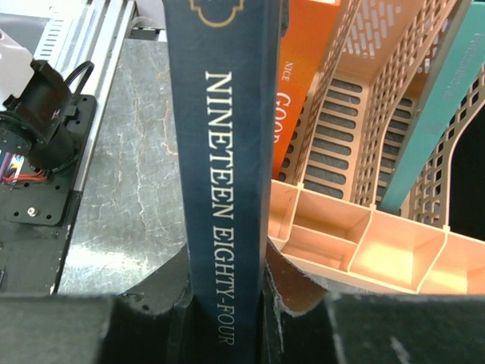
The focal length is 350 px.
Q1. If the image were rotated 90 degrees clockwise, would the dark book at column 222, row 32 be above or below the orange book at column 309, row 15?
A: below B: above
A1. B: above

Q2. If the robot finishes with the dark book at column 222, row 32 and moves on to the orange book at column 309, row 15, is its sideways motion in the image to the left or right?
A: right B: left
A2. A: right

